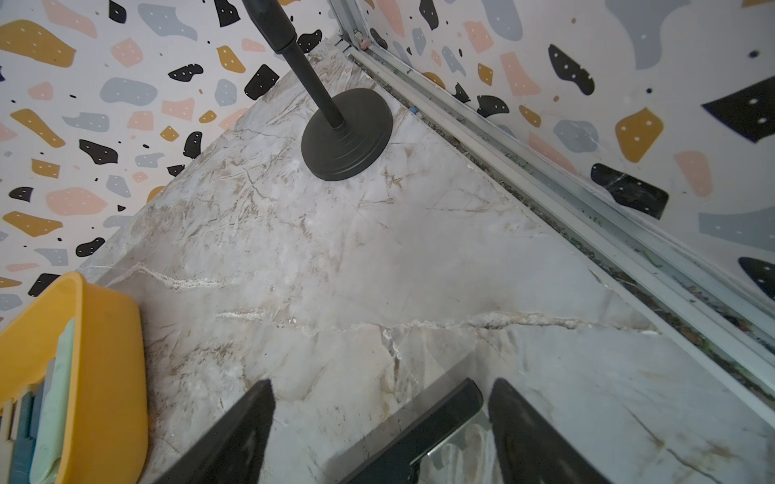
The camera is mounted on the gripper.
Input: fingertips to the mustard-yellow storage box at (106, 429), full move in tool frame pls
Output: 23.8 centimetres left, then 15.1 centimetres down, then 7.5 centimetres forward
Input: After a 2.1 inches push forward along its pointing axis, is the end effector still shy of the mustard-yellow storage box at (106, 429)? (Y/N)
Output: Y
